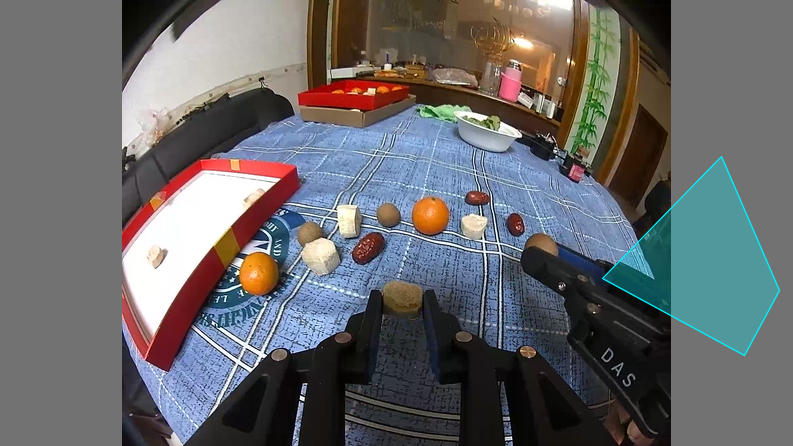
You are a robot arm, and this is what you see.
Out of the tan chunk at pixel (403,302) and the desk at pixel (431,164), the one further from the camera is the desk.
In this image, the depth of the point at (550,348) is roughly 12 cm.
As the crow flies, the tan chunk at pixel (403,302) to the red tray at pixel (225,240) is 16 cm.
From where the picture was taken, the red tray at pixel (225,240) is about 14 cm away.
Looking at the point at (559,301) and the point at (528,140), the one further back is the point at (528,140).
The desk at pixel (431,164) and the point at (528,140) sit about 35 cm from each other.
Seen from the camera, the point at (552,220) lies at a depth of 23 cm.
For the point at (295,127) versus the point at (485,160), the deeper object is the point at (295,127).
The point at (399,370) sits 11 cm from the camera.
